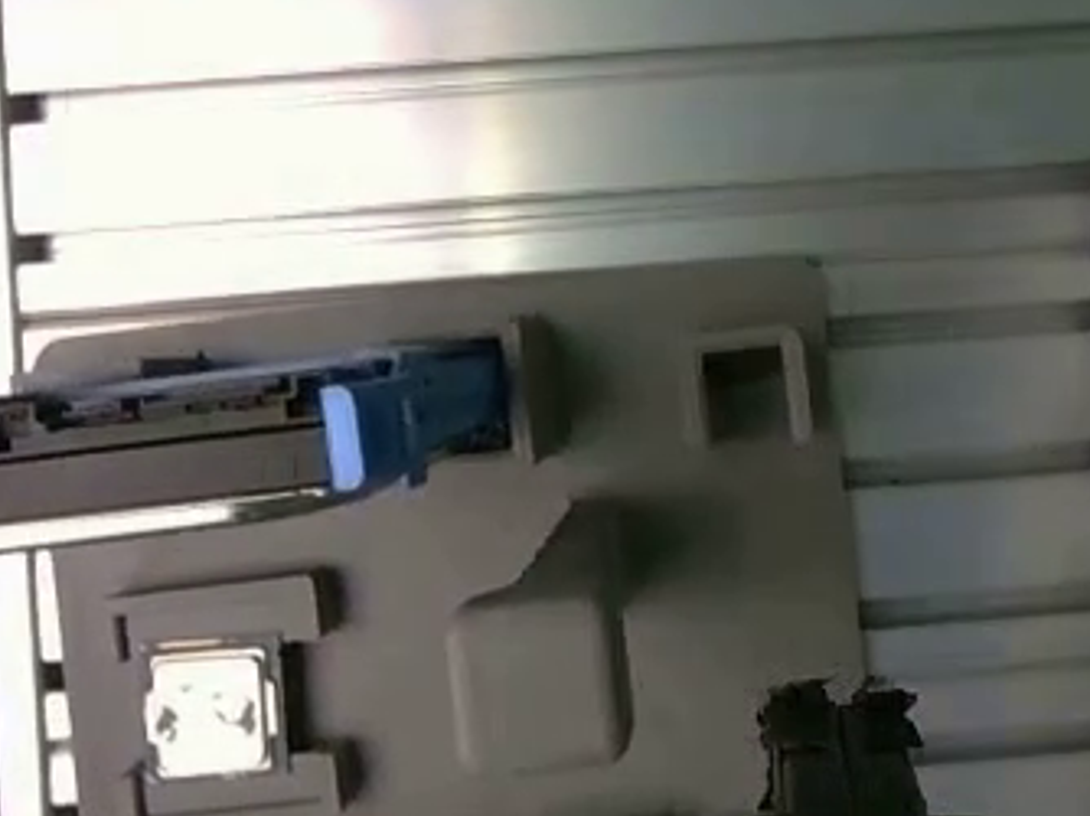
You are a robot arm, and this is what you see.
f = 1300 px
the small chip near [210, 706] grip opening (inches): 1.3
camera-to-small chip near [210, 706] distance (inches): 13.2
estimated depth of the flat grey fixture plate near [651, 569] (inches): 13.9
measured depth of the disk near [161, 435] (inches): 8.1
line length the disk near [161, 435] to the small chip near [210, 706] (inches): 6.4
